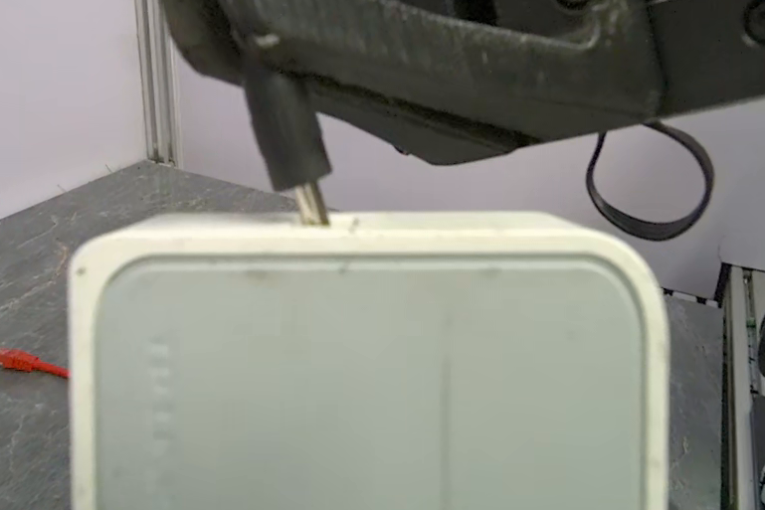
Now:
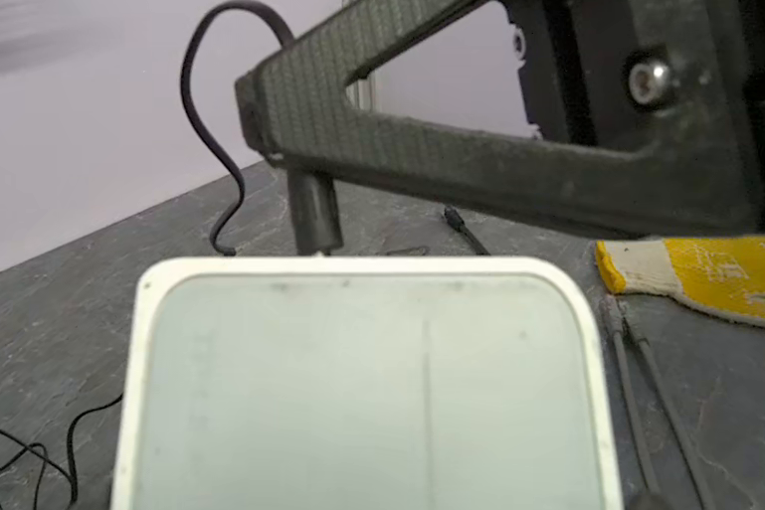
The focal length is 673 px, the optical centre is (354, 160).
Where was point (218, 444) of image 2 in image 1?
moved
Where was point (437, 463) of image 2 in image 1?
moved
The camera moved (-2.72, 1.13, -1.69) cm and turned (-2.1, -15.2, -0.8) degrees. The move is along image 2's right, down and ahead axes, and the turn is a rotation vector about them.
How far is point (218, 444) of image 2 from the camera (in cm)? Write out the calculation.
Match in image 1: it moved, so can't triangulate
Estimated depth ≈ 8.0 cm
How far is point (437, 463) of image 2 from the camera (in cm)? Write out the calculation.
Match in image 1: it moved, so can't triangulate
Estimated depth ≈ 8.1 cm
